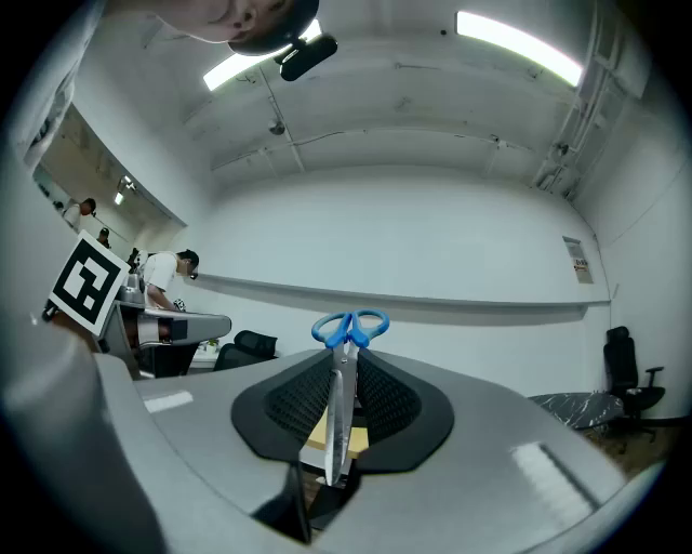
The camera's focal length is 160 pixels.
What's the camera depth reading for the spot at pixel [389, 350]? -> 42.4 in
Relative to the spot at pixel [213, 346], how far back does the spot at pixel [221, 184] sit? -> 44.9 in
Which is at less depth: the spot at pixel [469, 329] or the spot at pixel [333, 147]? -> the spot at pixel [469, 329]
depth from camera for the spot at pixel [487, 245] -> 43.6 in
What is the distance between the spot at pixel [213, 346] and the spot at pixel [469, 329], measured point to point? -> 80.5 in
distance from camera to the spot at pixel [457, 293]? -> 39.4 in
